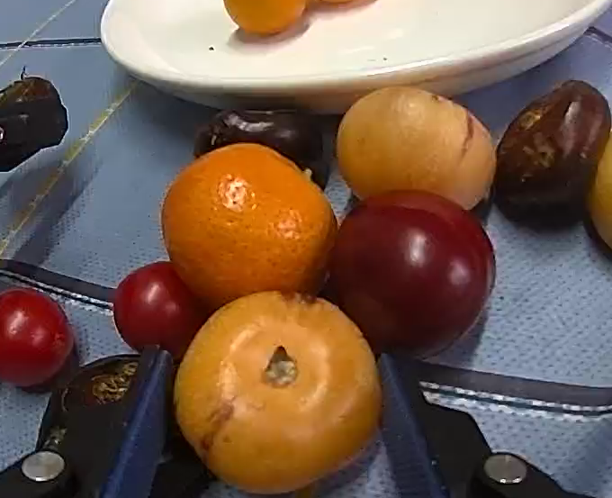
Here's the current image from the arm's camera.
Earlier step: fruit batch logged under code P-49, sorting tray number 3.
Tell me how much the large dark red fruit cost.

Can't tell from the photo

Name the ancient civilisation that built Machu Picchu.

Machu Picchu was built by the Inca.

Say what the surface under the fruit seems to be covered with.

Woven fabric, like a tablecloth

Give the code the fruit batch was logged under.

P-49

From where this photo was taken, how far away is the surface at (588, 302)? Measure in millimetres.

From the viewpoint of this photo, the surface at (588, 302) is 138 mm away.

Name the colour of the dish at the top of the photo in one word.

White

